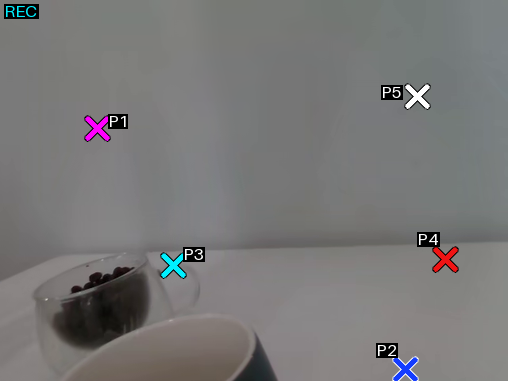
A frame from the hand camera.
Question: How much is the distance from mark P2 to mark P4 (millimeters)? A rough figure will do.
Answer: 194

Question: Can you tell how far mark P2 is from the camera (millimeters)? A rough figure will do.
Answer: 344

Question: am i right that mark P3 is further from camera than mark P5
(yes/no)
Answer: Yes

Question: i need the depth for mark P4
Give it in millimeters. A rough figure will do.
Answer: 507

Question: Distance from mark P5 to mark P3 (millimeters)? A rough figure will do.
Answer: 378

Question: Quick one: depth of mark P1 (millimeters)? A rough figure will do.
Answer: 677

